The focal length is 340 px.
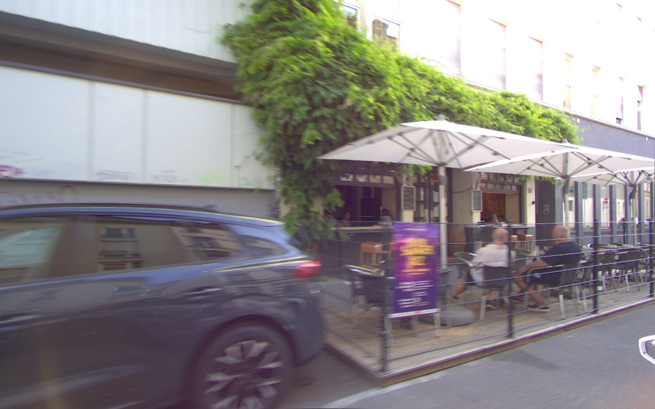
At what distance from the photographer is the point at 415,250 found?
3.15 metres

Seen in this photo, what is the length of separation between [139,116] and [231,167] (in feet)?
5.58

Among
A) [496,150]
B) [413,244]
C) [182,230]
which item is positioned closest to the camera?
[182,230]

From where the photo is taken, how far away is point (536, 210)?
12.8 m

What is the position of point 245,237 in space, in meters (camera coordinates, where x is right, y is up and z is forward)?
(-0.66, -0.23, 2.63)

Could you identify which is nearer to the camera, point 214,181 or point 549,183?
point 214,181

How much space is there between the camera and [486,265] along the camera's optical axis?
450cm

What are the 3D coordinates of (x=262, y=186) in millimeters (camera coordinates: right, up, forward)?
(-1385, 395, 6904)

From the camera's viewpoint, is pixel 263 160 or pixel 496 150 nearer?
pixel 496 150

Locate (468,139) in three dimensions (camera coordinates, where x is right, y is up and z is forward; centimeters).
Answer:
(213, 100, 516)

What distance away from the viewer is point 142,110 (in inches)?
224

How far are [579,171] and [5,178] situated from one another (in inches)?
416

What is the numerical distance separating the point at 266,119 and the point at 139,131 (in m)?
2.23

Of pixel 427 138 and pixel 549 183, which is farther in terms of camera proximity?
pixel 549 183

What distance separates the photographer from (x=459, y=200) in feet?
34.5

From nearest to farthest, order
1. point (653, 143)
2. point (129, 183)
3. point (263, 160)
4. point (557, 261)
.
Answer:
point (557, 261)
point (129, 183)
point (263, 160)
point (653, 143)

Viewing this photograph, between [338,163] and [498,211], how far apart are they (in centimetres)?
786

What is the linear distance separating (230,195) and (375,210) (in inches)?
439

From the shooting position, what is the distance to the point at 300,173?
7.05m

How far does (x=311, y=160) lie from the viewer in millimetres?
7216

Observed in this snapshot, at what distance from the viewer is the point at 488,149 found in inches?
208

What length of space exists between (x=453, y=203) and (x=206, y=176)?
302 inches

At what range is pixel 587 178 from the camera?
881cm
